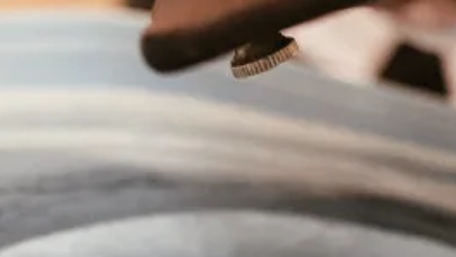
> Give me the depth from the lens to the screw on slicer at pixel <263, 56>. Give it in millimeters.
around 368 mm
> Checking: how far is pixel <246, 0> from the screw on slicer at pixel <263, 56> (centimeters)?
around 3.4 cm
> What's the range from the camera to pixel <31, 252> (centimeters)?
around 45.6 cm
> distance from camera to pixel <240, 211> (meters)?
around 0.487 m
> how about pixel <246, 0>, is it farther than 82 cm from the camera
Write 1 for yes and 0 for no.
0
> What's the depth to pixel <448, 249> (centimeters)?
around 47.9 cm
